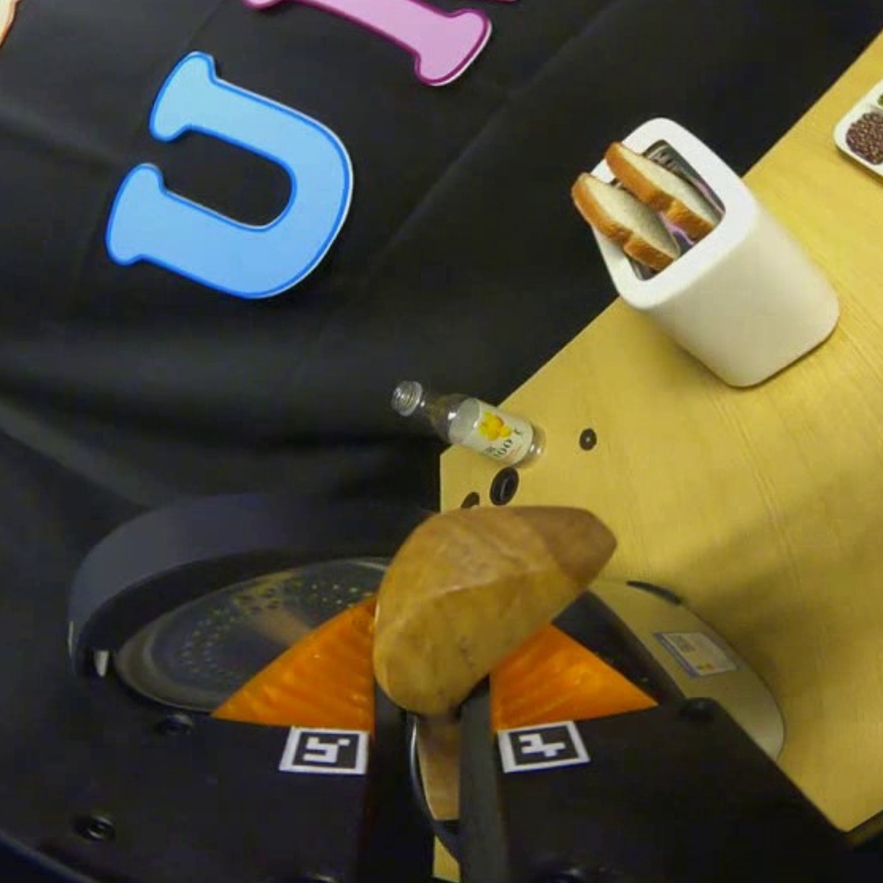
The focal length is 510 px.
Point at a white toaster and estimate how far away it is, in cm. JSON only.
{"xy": [731, 283], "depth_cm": 28.6}
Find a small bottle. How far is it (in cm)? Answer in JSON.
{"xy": [472, 423], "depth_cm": 57.8}
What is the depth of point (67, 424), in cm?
63.8
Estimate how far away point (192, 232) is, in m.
0.579
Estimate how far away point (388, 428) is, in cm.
73.3
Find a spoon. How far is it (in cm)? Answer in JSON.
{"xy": [478, 601], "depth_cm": 7.6}
